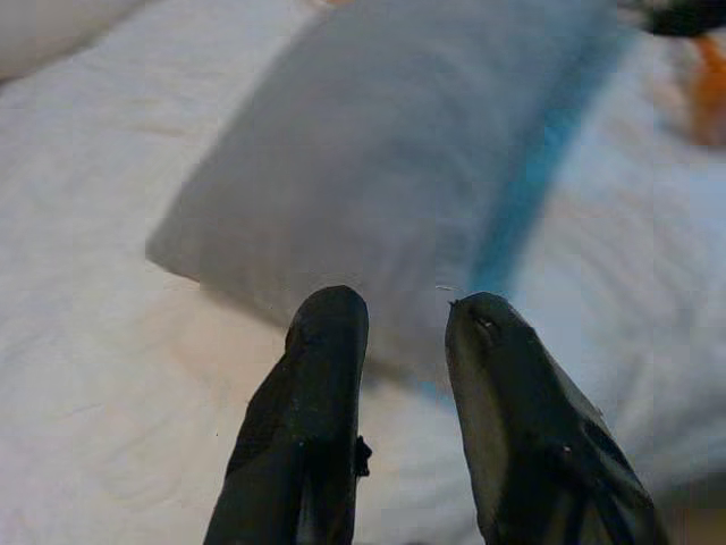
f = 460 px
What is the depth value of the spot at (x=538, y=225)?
0.359 m
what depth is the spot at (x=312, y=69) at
0.305 m
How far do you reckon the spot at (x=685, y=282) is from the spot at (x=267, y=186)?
0.281 m
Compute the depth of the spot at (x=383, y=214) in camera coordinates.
0.240 m
